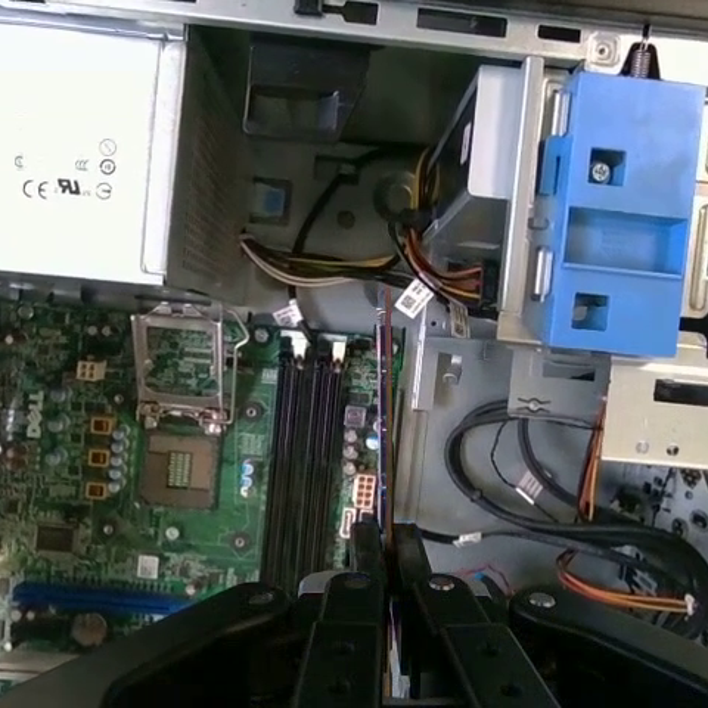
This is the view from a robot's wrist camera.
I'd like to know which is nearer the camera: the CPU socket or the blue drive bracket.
the blue drive bracket

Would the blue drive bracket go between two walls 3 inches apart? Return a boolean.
true

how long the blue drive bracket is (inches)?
3.2 inches

